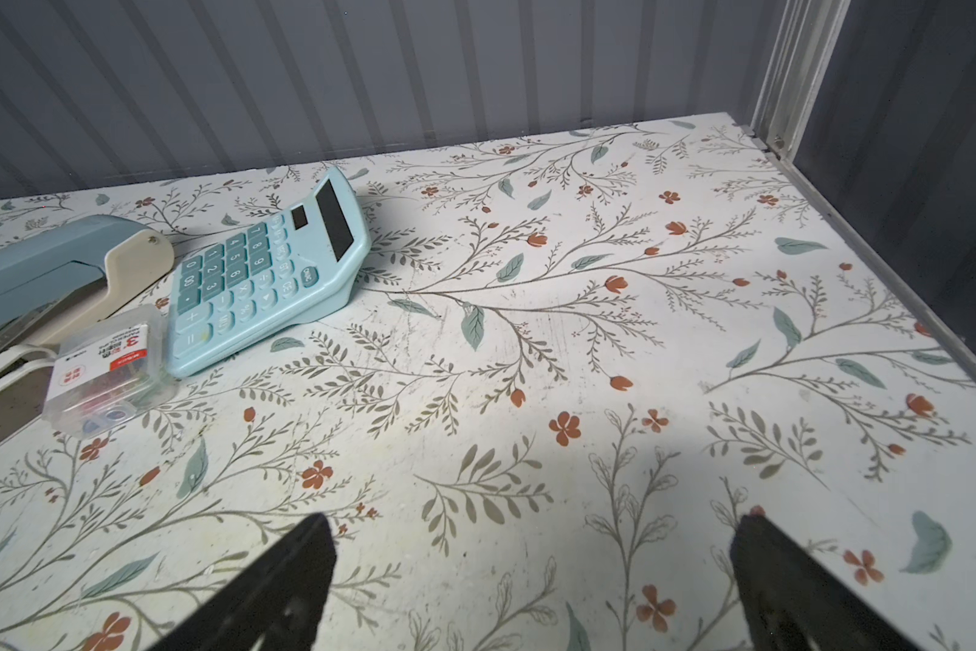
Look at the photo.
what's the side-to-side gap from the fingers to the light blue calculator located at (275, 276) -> 181 mm left
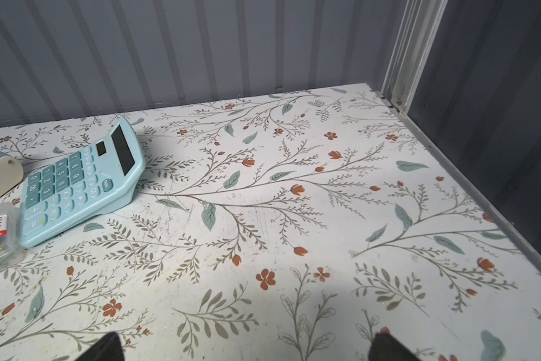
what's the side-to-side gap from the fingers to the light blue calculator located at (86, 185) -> 180 mm left
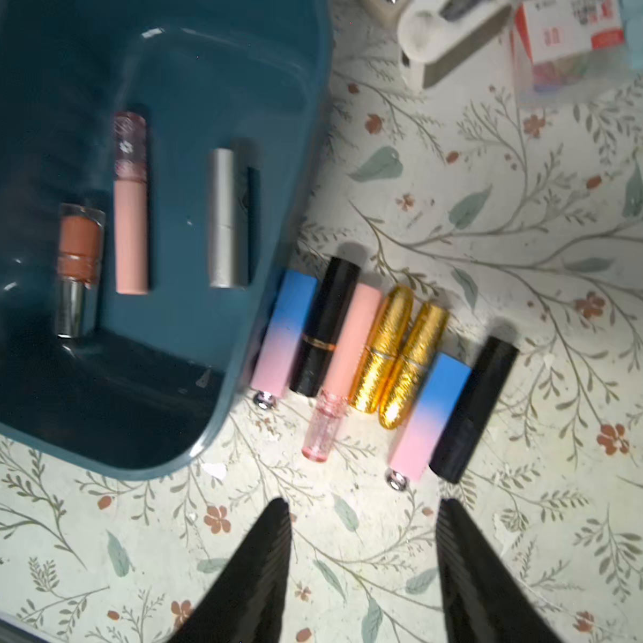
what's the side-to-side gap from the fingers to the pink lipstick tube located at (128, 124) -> 148 mm left
